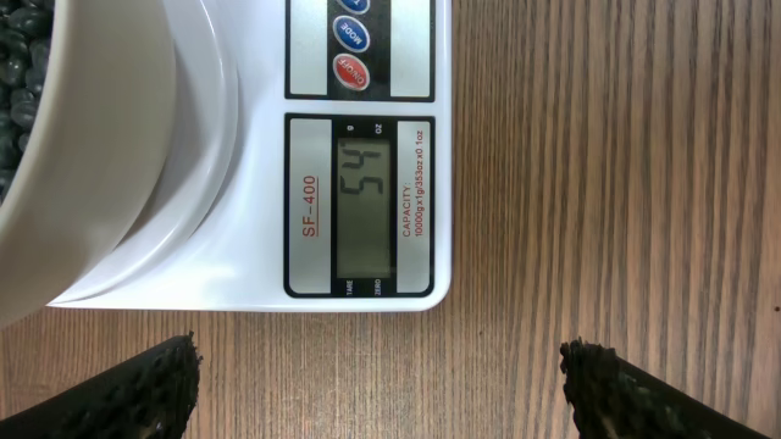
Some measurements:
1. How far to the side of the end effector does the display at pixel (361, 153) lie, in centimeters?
Left 1.1cm.
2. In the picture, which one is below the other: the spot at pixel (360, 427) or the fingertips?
The spot at pixel (360, 427).
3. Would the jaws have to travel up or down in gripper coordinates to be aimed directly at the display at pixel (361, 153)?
Up.
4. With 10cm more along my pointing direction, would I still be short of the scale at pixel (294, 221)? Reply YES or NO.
NO.
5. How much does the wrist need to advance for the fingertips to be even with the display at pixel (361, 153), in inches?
2.9in.
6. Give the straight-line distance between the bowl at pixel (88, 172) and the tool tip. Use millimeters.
76mm.
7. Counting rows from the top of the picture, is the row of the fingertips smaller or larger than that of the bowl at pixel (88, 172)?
Larger.
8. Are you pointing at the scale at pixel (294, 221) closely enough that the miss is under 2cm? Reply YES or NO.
NO.
